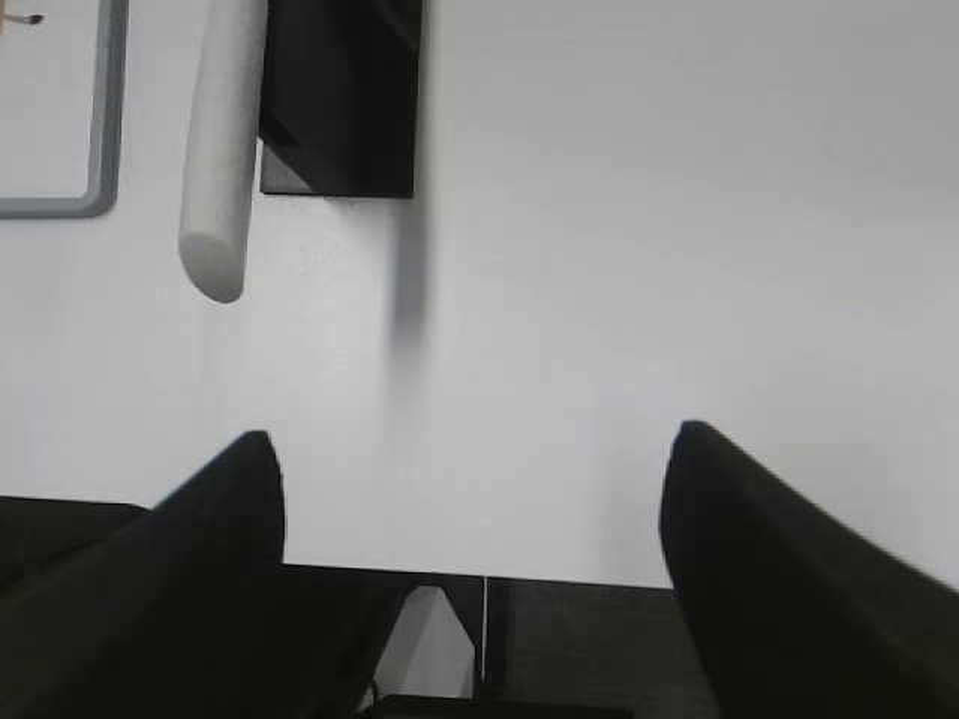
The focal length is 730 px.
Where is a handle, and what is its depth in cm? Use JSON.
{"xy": [224, 149], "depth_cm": 23.1}
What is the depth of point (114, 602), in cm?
7.2
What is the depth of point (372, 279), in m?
0.375
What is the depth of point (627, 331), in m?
0.365
